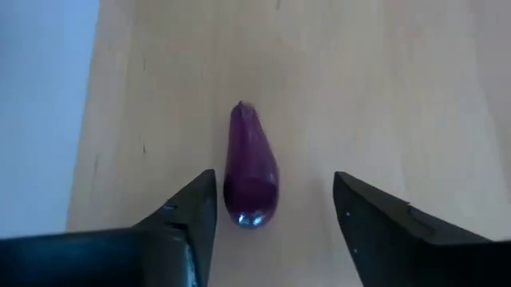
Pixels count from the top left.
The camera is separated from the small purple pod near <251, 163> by 0.11 meters.
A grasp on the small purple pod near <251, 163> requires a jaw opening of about 0.02 meters.
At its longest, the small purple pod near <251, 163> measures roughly 0.06 meters.
